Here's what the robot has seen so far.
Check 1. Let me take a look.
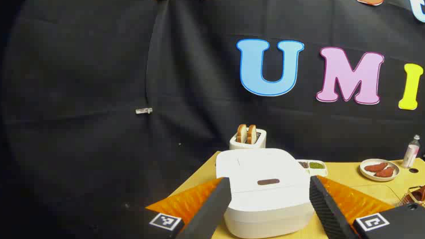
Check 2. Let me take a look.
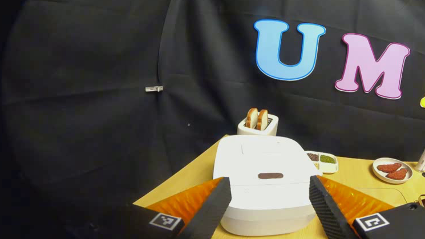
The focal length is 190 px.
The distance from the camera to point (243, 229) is 30.1 centimetres.
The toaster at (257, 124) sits 67.4 centimetres from the camera.
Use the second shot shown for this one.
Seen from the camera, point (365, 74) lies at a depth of 56.2 centimetres.
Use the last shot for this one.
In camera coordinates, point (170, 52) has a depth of 91.4 centimetres.
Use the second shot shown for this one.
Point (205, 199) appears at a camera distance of 11.6 centimetres.
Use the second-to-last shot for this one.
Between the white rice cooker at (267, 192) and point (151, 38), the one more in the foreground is the white rice cooker at (267, 192).
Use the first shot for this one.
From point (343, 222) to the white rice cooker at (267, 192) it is 30.3 centimetres.
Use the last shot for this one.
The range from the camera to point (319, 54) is 63.6 centimetres.
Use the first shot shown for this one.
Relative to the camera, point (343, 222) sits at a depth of 6.1 centimetres.
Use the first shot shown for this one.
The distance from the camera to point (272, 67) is 80.1 centimetres.
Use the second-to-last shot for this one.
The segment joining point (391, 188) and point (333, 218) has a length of 75.6 centimetres.
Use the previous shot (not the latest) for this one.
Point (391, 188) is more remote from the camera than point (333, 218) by 33.9 centimetres.
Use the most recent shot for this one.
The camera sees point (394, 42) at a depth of 42.3 centimetres.
